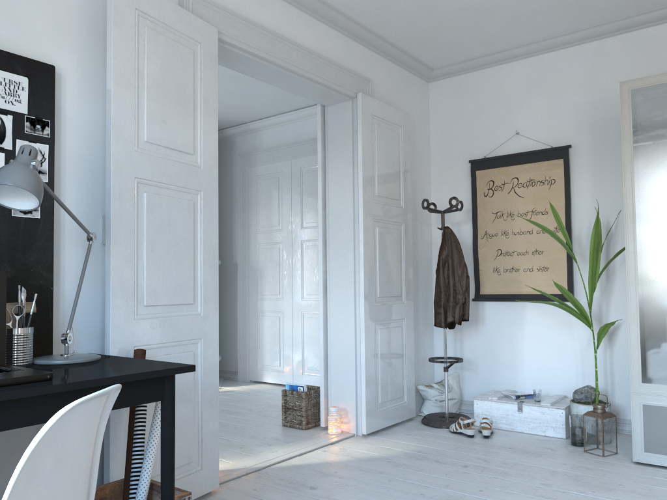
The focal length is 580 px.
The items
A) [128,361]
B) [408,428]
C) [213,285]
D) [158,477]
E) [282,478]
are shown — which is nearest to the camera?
[128,361]

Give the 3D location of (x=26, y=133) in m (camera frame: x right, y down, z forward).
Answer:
(-1.17, -0.49, 2.21)

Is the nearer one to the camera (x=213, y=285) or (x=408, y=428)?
(x=213, y=285)

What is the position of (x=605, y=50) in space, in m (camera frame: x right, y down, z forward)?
(1.93, -1.49, 4.09)

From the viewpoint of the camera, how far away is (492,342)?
453 centimetres

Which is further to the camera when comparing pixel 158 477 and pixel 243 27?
pixel 243 27

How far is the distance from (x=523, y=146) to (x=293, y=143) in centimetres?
241

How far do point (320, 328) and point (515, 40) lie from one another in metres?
2.56

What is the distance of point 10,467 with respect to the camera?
2.17 m

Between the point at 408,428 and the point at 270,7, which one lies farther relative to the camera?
the point at 408,428

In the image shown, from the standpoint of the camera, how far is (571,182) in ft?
13.8

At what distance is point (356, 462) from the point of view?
332 cm

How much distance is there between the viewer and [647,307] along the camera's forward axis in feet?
18.7

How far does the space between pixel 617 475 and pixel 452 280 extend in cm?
165

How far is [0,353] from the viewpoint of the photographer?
5.90ft

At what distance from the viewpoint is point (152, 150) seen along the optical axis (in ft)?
8.41

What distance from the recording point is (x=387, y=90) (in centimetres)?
441

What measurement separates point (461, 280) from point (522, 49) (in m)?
1.82

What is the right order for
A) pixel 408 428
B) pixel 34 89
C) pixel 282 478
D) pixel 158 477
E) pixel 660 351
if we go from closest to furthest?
1. pixel 34 89
2. pixel 158 477
3. pixel 282 478
4. pixel 408 428
5. pixel 660 351

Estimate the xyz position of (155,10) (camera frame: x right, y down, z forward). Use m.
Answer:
(-0.80, -1.13, 2.59)

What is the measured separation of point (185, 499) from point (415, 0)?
3.15 meters

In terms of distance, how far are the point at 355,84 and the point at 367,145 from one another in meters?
0.43

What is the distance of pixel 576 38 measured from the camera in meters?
4.14
